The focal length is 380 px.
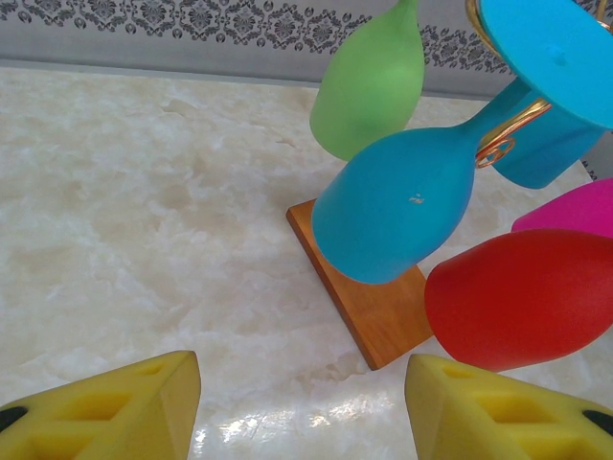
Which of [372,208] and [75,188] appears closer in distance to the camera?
[372,208]

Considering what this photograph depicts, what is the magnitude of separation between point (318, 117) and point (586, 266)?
0.717ft

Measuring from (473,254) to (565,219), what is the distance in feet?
0.343

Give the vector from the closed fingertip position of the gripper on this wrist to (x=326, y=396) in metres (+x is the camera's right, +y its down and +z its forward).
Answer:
(0.026, 0.136, 0.299)

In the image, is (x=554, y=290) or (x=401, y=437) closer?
(x=554, y=290)

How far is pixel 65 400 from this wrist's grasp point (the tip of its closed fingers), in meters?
0.051

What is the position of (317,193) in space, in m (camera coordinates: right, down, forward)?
(0.024, -0.054, 0.512)

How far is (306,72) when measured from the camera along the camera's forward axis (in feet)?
2.047

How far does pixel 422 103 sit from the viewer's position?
0.669 metres

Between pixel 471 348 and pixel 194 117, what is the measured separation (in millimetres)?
441

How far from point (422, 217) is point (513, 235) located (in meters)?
0.063

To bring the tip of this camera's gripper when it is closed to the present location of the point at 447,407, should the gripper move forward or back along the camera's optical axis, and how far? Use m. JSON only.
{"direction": "back", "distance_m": 0.025}

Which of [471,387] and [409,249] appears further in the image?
[409,249]

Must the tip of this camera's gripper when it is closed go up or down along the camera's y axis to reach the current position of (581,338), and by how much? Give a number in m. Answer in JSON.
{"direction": "down", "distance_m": 0.021}

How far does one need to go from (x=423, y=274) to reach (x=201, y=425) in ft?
1.047

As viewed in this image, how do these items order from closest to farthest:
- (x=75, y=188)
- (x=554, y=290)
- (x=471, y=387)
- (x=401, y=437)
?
1. (x=471, y=387)
2. (x=554, y=290)
3. (x=401, y=437)
4. (x=75, y=188)

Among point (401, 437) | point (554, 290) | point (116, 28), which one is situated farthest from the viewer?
point (116, 28)

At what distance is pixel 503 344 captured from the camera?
214 mm

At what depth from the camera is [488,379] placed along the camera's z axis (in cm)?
7.5

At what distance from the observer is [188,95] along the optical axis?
1.734 ft

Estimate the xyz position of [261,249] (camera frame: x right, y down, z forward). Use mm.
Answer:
(-45, 20, 450)

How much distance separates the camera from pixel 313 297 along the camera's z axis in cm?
44.0

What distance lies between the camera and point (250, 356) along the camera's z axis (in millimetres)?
390

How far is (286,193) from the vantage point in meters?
0.498

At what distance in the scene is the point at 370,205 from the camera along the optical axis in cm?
21.0

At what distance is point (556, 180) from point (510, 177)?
416 mm

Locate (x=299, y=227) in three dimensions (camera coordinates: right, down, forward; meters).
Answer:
(-0.001, -0.007, 0.457)
